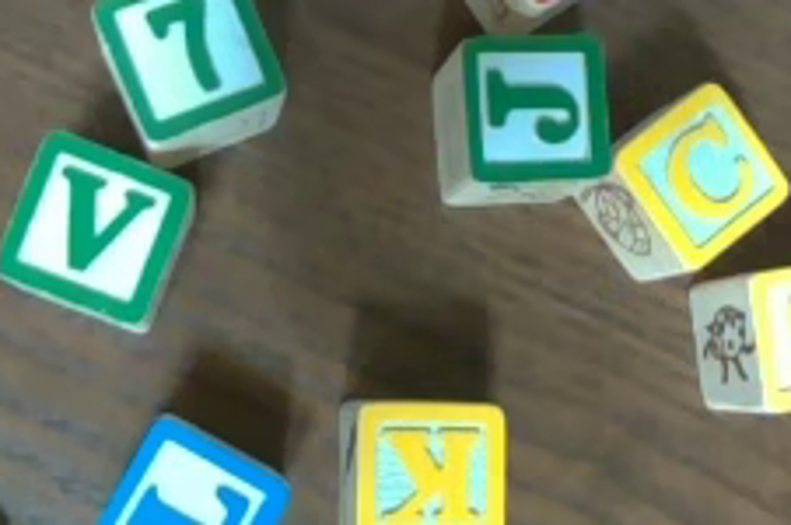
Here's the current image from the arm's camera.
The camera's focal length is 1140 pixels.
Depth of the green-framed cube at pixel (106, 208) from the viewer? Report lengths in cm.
21.7 centimeters.
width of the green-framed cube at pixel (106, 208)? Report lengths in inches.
1.2 inches.
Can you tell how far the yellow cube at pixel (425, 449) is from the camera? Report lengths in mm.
227 millimeters.
